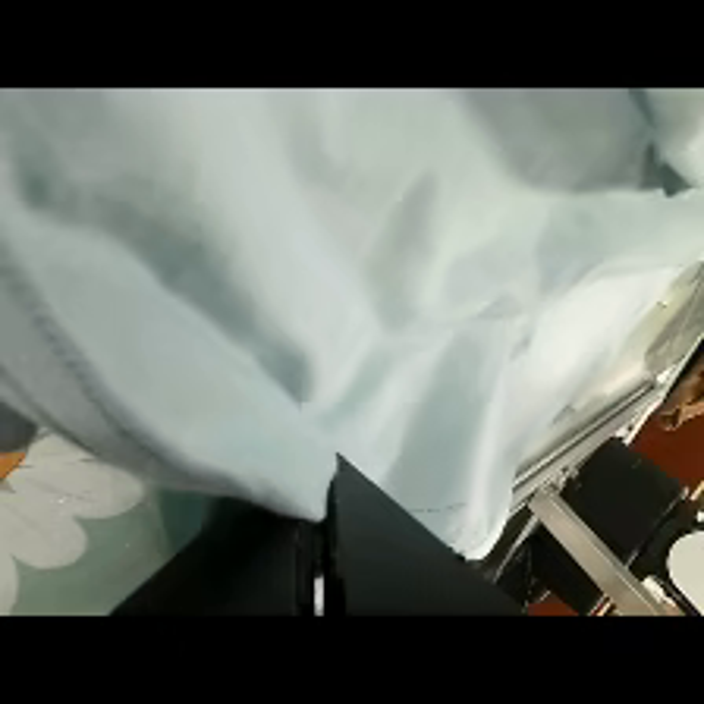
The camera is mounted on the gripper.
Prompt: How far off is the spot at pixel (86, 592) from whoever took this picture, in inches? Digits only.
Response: 8.2

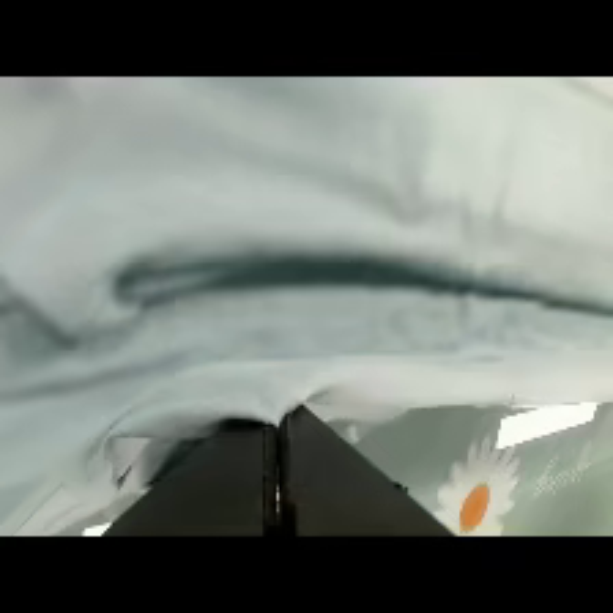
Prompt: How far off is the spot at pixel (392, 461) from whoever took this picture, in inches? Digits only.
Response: 16.9

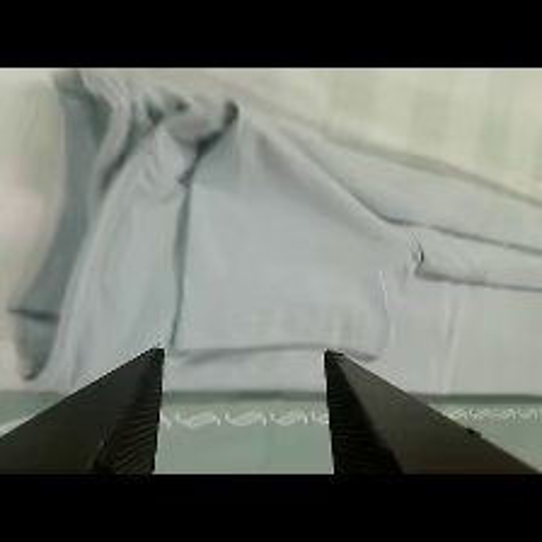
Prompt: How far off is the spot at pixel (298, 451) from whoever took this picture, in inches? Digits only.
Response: 15.8

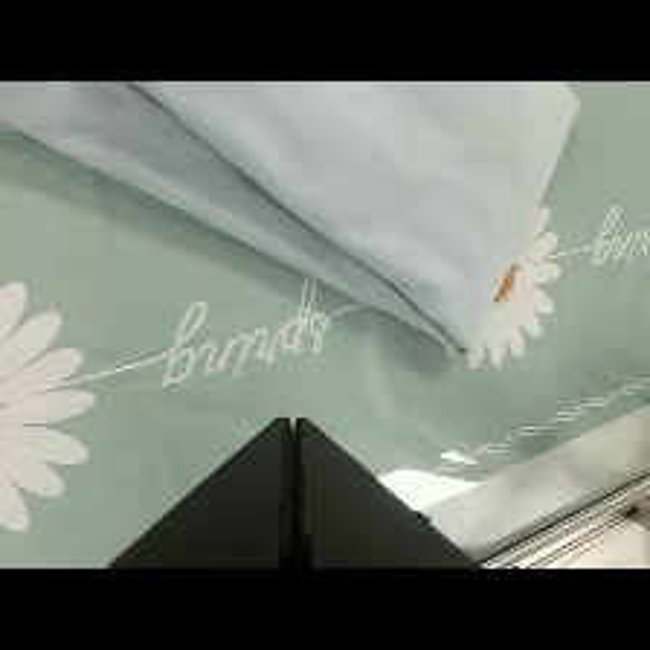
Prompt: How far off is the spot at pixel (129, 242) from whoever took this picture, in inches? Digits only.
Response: 12.6

